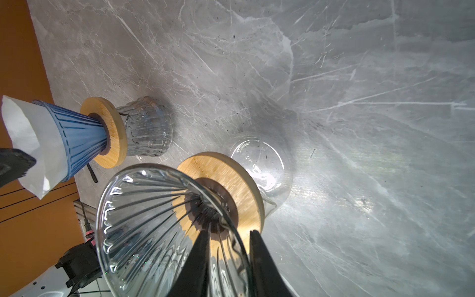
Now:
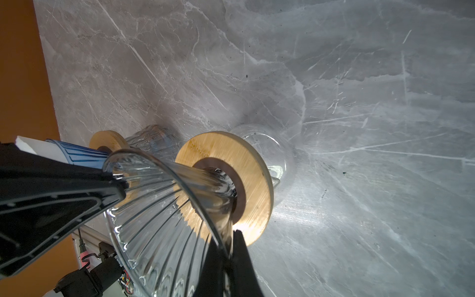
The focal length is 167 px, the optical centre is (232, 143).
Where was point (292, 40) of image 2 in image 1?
out of view
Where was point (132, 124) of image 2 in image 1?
[125, 100]
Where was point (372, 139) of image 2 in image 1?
[360, 91]
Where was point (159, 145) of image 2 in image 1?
[151, 116]
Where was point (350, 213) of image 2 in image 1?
[338, 171]
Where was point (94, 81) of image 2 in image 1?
[86, 59]
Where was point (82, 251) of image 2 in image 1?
[87, 229]
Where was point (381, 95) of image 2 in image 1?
[369, 42]
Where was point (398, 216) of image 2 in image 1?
[385, 169]
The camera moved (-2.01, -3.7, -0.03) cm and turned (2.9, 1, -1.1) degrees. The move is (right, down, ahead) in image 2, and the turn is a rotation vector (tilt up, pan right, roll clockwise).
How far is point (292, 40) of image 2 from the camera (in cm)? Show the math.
Same point in image 1: out of view, so can't triangulate
Estimated depth ≈ 20.9 cm
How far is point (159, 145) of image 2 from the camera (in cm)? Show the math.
Same point in image 1: (151, 116)
Lens distortion: small
With the camera's turn undone = (151, 116) rotated by (-2.9, -1, 1.1) degrees = (148, 123)
Shift in y = 123 - 145 = -22 px
Pixels from centre = 123 - 143 = -20 px
Depth = (focal length × move down - pixels from centre × move ahead) / shift = (167 × (-3.7) - (-20) × (-0.03)) / (-22) = (-617.9 - 0.6) / (-22) = -618.5 / (-22) = 28.1 cm
